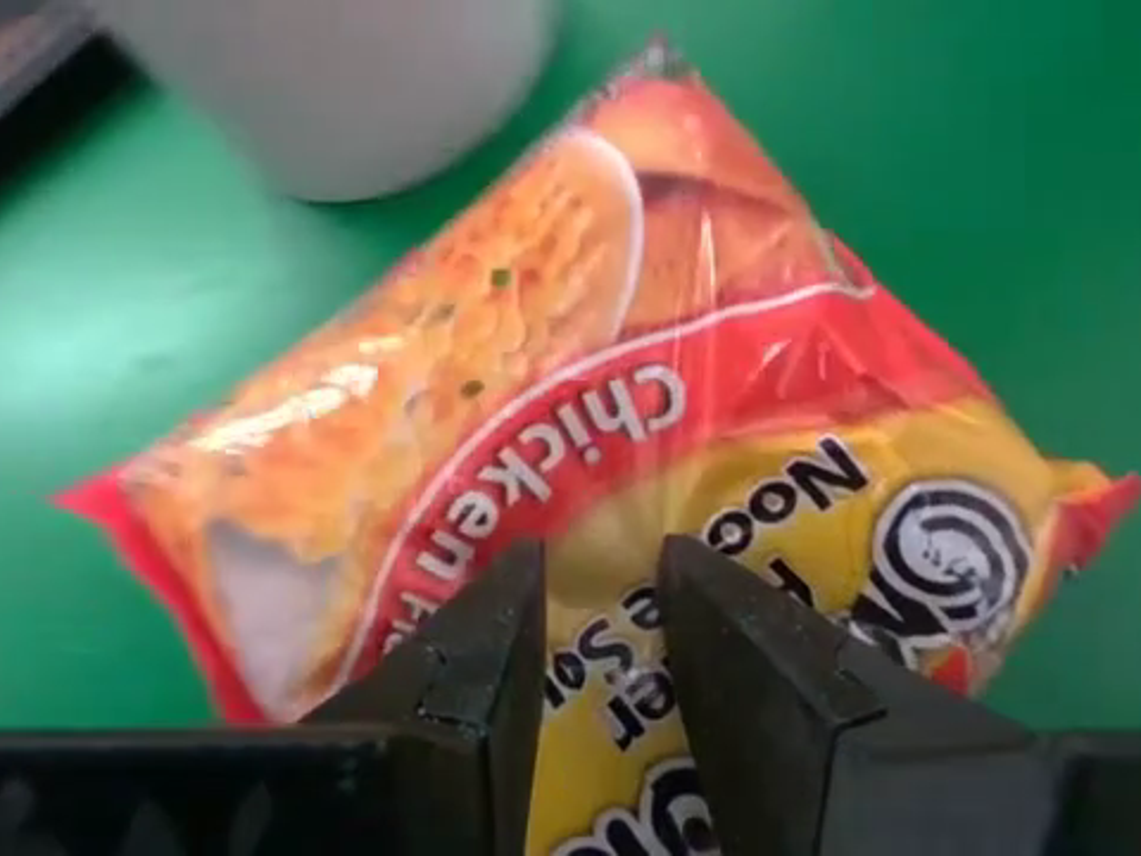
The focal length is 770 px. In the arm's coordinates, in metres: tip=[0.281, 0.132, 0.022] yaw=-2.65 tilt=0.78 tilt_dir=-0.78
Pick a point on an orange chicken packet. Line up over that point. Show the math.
Orange chicken packet: pixel (578, 452)
Spot straight below the gripper: (607, 569)
Gap right in the image ~ -0.003 m
Gap up in the image ~ 0.015 m
Image right, in the arm's axes = (cos(yaw), sin(yaw)) = (cos(-2.65), sin(-2.65)) = (-0.882, -0.472)
Image up, in the arm's axes = (-sin(yaw), cos(yaw)) = (0.472, -0.882)
Move = gap right * image right + gap up * image up = -0.003 * (-0.882, -0.472) + 0.015 * (0.472, -0.882) = (0.010, -0.012) m
New position = tip + move = (0.281, 0.132) + (0.010, -0.012) = (0.291, 0.120) m
Length of the move = sqrt(0.010**2 + (-0.012)**2) = 0.016 m
Lined up before moving (within 0.02 m)? 0.016 < 0.02, so yes
